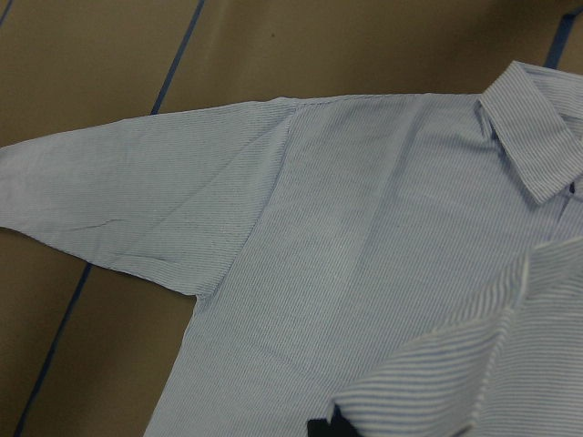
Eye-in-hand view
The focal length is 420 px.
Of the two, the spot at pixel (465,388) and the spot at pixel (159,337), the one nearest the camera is the spot at pixel (465,388).
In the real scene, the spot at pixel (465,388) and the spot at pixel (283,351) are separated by 9 inches, point to point.
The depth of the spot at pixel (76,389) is 18 inches.
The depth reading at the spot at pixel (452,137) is 15 inches.
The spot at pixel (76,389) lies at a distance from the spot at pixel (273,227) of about 12 inches.
